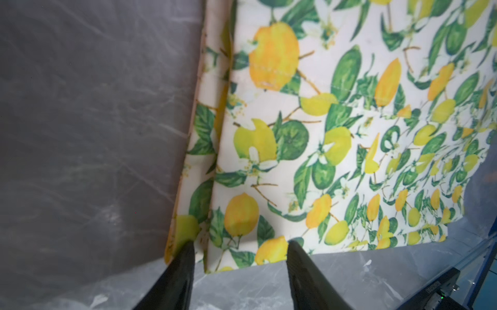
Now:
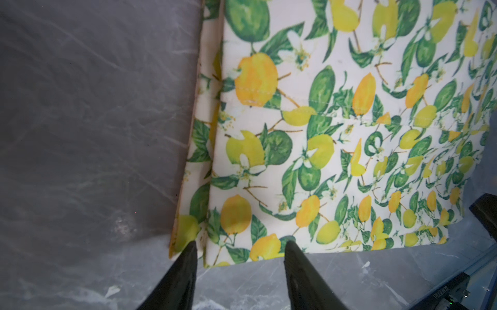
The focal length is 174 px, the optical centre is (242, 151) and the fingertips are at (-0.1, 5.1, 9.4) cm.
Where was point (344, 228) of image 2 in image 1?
[353, 228]
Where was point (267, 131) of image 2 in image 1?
[282, 120]
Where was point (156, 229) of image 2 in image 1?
[150, 230]
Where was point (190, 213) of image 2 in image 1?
[190, 212]
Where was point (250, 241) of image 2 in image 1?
[256, 244]
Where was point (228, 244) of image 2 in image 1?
[232, 247]
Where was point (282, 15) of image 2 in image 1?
out of view
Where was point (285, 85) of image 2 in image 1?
[307, 66]
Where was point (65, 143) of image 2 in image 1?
[35, 128]
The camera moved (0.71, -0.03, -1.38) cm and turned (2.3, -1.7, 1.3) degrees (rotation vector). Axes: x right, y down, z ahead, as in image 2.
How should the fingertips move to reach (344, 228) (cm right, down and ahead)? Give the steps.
Same point in image 1: (353, 228)
Lens distortion: small
Corrected for the turn = (353, 228) rotated by (-2.3, 1.7, -1.3) degrees = (364, 235)
Shift in x = 364 - 344 = 20 px
Pixels from centre = 364 - 242 = 122 px
Depth = (focal length · move right - pixels from centre · move ahead) / shift = (174 · 0.71 - 122 · (-1.38)) / 20 = (123.54 - (-168.36)) / 20 = 291.9 / 20 = 14.6 cm
Right of the camera ≈ 8.6 cm
Down from the camera ≈ 6.1 cm
From the fingertips = (right, down, depth) - fingertips = (8.6, 6.1, 14.6) - (-0.1, 5.1, 9.4) = (8.7, 1.0, 5.2) cm
If I closed now, would that point be between the fingertips? no
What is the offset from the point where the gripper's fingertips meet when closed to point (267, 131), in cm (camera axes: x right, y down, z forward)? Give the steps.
Same point in image 1: (282, 120)
Lens distortion: small
Corrected for the turn = (282, 120) rotated by (-2.3, 1.7, -1.3) degrees = (287, 126)
Shift in x = 287 - 267 = 20 px
Pixels from centre = 287 - 242 = 45 px
Depth = (focal length · move right - pixels from centre · move ahead) / shift = (174 · 0.71 - 45 · (-1.38)) / 20 = (123.54 - (-62.1)) / 20 = 185.64 / 20 = 9.3 cm
Right of the camera = (x - centre x) · depth / focal length = (267 - 242) · 9.3 / 174 = 1.3 cm
Down from the camera = (y - centre y) · depth / focal length = (131 - 151) · 9.3 / 174 = -1.1 cm
From the fingertips = (right, down, depth) - fingertips = (1.3, -1.1, 9.3) - (-0.1, 5.1, 9.4) = (1.4, -6.2, -0.1) cm
If I closed now, would that point be between the fingertips? no
